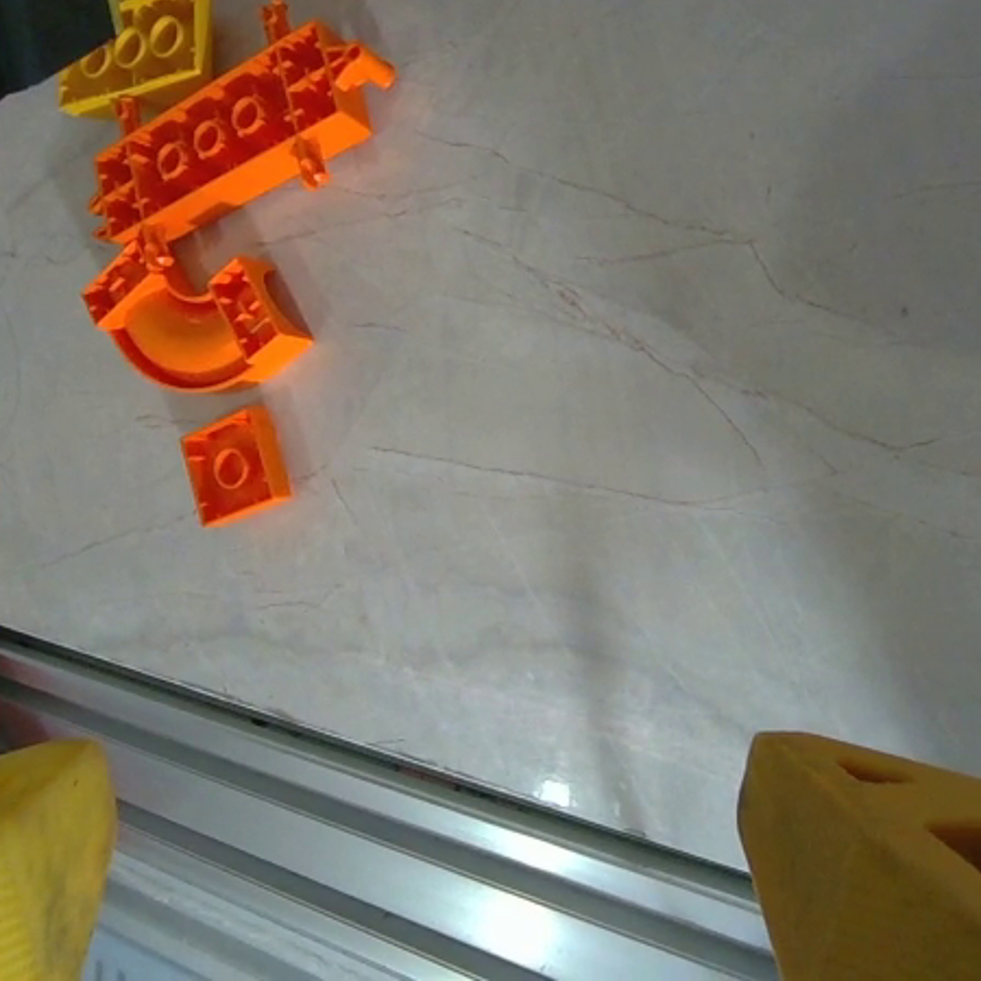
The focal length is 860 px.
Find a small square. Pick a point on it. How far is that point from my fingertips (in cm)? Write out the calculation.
Where the fingertips would meet: pixel (424, 783), depth ≈ 9.3 cm
Small square: pixel (238, 478), depth ≈ 28.1 cm
Forward = object depth - fingertip depth = 28.1 - 9.3 = 18.8 cm
Right of the fingertips ≈ -5.8 cm
Down from the fingertips ≈ -2.9 cm
Straight-line distance = √(forward² + right² + down²) = √(18.8² + (-5.8)² + (-2.9)²) = 19.9 cm
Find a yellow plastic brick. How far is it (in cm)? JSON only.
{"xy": [155, 64], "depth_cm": 28.7}
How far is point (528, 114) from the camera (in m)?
0.245
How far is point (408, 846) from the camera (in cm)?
26.6
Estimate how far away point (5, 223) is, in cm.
34.7
